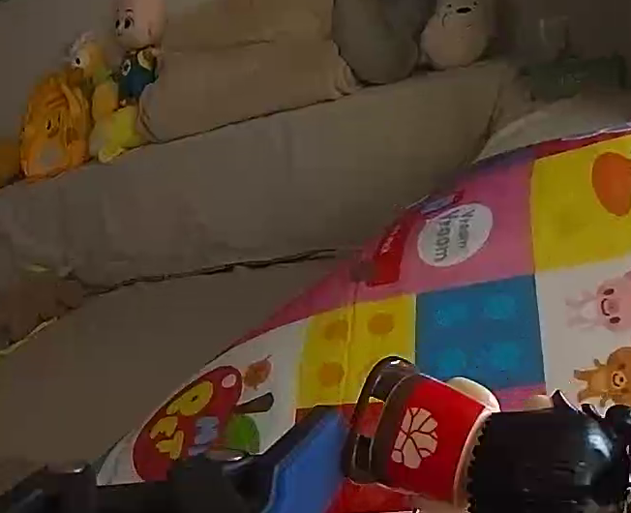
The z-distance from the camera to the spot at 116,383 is 110.3 cm.
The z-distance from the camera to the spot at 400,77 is 130.6 cm.
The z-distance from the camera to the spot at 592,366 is 50.2 cm.
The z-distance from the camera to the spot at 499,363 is 53.5 cm.
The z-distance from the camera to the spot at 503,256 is 59.0 cm.
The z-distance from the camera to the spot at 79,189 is 161.1 cm.
